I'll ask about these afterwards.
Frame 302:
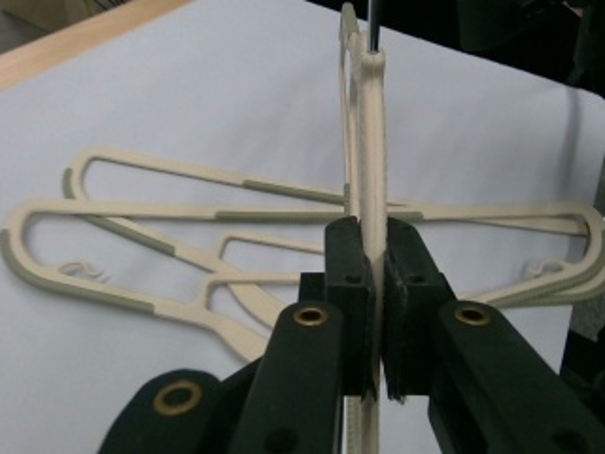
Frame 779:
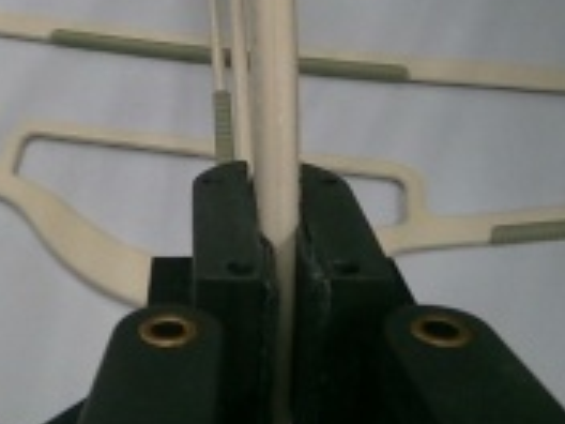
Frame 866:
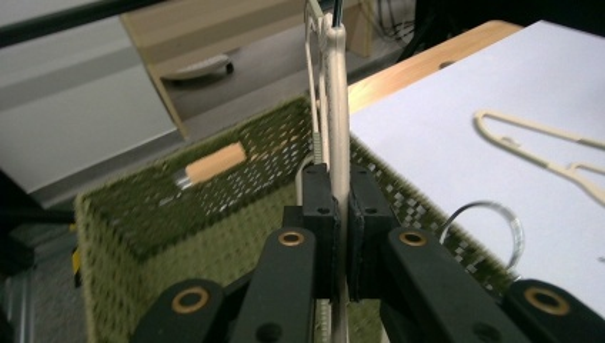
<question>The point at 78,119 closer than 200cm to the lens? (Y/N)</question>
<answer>Y</answer>
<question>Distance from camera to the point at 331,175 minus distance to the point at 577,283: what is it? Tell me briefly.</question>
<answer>Looks like -21.1cm.</answer>
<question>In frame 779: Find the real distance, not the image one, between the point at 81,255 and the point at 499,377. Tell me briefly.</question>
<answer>About 18.4cm apart.</answer>
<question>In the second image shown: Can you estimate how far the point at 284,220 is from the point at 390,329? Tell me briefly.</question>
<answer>Roughly 2.2cm.</answer>
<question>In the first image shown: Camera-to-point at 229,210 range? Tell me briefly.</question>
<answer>Around 30.2cm.</answer>
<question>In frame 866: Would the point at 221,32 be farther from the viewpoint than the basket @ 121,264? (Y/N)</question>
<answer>Y</answer>
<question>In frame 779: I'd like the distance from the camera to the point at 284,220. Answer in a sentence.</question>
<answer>Its depth is about 9.1cm.</answer>
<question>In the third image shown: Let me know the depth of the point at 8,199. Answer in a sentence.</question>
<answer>The depth is 98.6cm.</answer>
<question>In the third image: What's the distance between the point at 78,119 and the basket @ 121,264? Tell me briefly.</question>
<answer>Around 117.0cm, point to point.</answer>
